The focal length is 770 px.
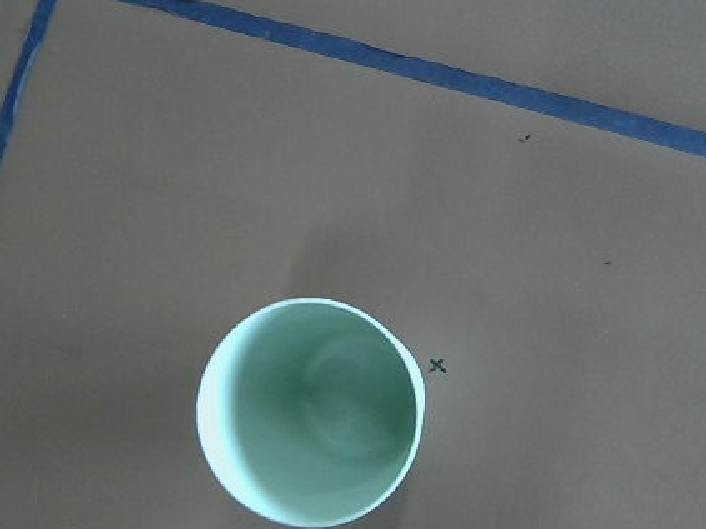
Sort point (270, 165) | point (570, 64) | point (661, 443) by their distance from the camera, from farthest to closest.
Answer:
point (270, 165) > point (570, 64) > point (661, 443)

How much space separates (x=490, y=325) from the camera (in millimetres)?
328

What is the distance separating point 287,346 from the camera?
314mm

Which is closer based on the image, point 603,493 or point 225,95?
point 603,493

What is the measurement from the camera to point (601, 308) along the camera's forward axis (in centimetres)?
31.7

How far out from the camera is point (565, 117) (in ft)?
1.08

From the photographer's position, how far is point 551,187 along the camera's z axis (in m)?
0.33

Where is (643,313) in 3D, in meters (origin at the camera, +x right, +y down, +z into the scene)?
(0.122, 0.021, 0.313)

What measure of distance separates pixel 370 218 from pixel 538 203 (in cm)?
7.4

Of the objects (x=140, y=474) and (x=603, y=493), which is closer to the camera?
(x=603, y=493)

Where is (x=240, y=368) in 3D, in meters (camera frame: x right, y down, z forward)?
(-0.041, 0.038, 0.286)

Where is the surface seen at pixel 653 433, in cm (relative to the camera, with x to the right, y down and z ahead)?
(12.4, 7.0, 30.8)

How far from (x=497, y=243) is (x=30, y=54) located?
24.3 centimetres

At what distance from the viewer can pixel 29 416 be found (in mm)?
374

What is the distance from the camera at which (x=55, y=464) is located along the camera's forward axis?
368mm

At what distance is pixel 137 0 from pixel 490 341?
23.1cm

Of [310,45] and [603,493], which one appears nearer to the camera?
[603,493]

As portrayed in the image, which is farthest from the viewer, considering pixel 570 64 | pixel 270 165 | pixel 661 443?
pixel 270 165

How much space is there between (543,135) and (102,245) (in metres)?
0.21

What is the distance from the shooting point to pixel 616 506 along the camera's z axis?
1.013 ft

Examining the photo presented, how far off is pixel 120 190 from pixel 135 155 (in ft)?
0.06

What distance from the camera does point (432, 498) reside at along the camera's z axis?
0.33m

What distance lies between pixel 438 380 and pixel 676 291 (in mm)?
107
